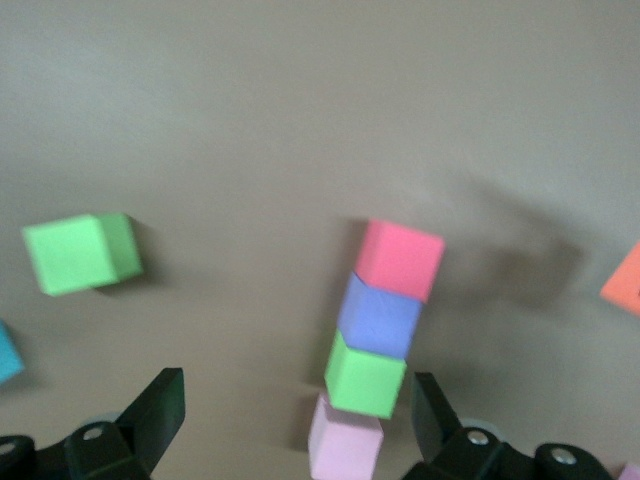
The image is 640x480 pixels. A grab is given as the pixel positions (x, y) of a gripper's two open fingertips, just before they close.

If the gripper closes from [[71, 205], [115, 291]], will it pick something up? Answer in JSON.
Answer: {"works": true}

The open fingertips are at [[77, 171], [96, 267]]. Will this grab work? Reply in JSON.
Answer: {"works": false, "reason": "finger_hits_object"}

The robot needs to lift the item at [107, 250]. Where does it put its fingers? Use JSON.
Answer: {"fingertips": [[76, 205], [104, 291]]}

